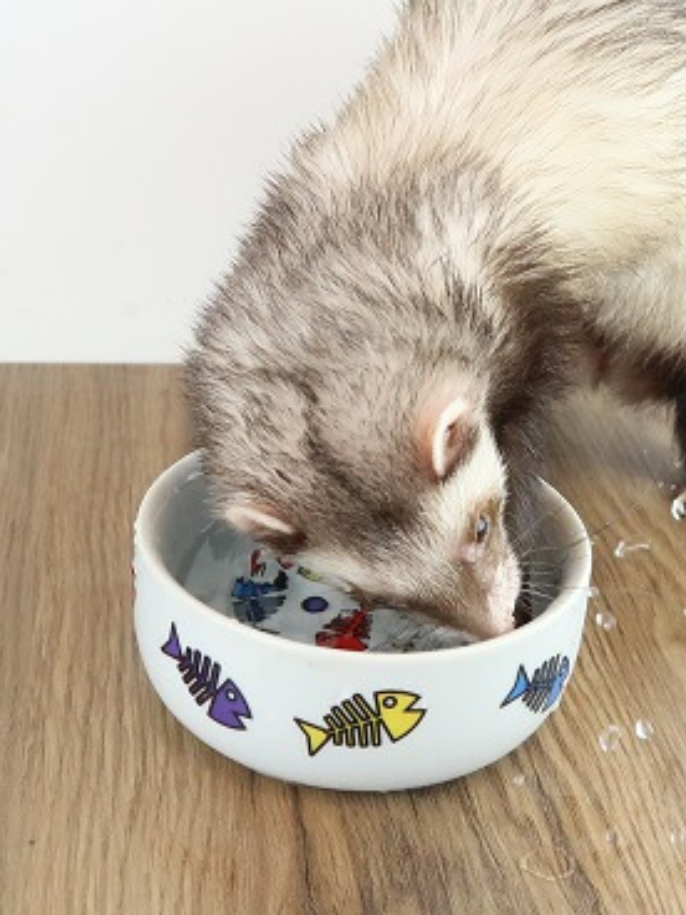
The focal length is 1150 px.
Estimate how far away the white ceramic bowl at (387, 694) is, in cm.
29.7
